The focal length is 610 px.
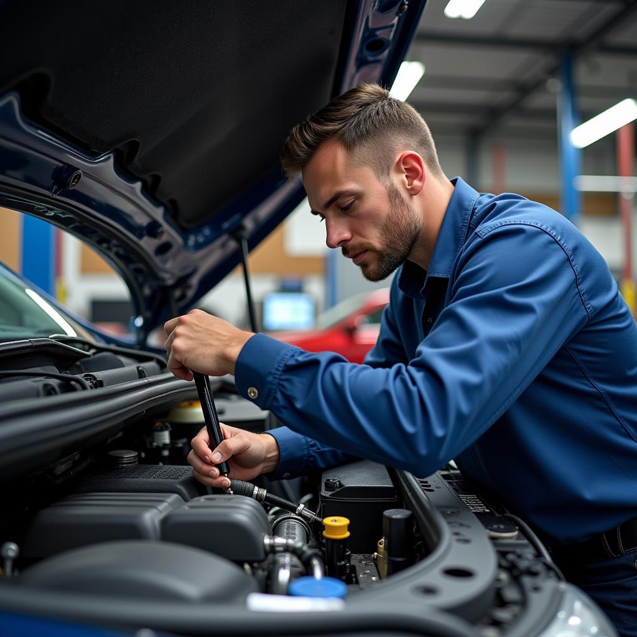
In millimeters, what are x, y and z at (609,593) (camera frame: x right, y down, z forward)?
(508, 479, 1071)

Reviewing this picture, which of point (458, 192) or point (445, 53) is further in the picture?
point (445, 53)

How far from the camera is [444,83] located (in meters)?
10.1

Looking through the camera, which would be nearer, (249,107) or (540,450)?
(540,450)

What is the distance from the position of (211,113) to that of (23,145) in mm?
434

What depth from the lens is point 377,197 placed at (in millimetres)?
1189

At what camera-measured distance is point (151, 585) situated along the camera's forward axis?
0.63 m

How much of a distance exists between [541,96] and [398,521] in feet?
37.7

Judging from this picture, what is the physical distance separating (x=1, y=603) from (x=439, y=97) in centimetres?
1138

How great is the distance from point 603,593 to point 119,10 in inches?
48.3

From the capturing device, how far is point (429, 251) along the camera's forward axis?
1324 millimetres

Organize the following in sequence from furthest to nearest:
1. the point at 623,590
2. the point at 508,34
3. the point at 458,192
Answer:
the point at 508,34
the point at 458,192
the point at 623,590

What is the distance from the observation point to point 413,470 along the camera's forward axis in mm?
883

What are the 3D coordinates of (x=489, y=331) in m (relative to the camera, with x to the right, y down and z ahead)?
(0.25, 0.02, 0.88)

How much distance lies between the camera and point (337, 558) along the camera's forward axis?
96 cm

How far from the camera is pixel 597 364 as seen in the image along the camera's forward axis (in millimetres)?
1086

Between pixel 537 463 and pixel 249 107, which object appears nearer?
pixel 537 463

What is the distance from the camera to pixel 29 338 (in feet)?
4.24

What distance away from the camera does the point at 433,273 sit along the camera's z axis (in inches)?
48.3

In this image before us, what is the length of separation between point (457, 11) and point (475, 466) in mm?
4832

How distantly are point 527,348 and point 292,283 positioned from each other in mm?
9908

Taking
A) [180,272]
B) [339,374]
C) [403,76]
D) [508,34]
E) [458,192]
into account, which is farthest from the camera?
[508,34]

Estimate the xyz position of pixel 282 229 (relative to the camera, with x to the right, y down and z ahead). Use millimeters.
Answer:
(-687, -1684, 11594)
